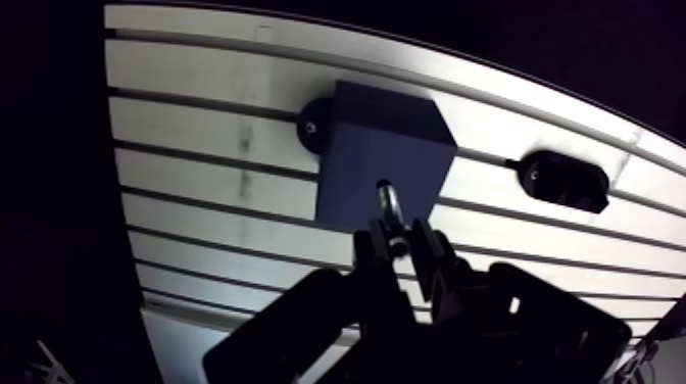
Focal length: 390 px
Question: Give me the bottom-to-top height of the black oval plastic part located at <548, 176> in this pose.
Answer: approx. 40 millimetres

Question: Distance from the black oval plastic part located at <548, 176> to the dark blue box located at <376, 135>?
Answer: approx. 178 millimetres

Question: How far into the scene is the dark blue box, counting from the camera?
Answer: approx. 221 millimetres

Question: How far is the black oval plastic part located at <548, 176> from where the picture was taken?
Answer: approx. 296 millimetres

